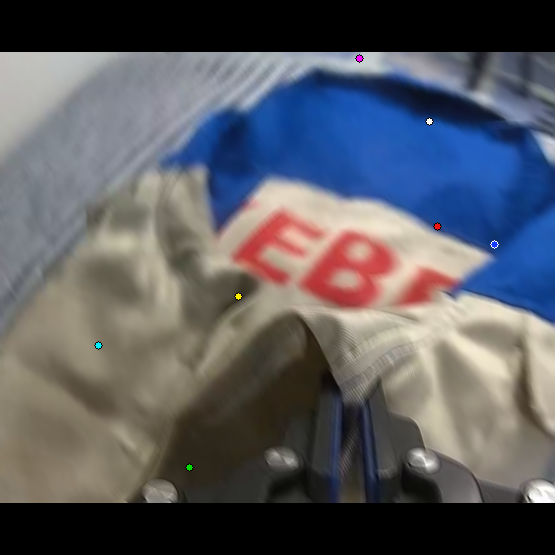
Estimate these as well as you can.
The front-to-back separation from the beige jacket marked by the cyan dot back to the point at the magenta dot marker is 0.26 m.
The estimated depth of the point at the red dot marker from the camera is 0.27 m.
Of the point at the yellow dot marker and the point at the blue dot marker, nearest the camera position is the point at the yellow dot marker.
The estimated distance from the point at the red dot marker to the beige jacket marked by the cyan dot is 0.24 m.
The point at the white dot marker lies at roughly 0.33 m from the camera.
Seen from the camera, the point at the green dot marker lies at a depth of 0.16 m.
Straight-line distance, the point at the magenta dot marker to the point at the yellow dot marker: 0.41 m.
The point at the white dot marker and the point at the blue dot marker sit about 0.15 m from each other.
